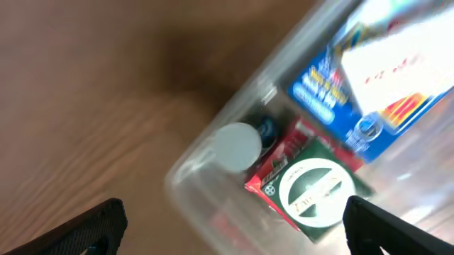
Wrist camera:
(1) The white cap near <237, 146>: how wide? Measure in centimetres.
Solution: Approx. 3.1 centimetres
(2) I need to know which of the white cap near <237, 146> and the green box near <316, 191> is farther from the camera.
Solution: The green box
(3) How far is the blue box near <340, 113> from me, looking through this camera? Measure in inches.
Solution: Approx. 8.1 inches
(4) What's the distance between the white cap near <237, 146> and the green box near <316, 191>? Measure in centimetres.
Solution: Approx. 8.3 centimetres
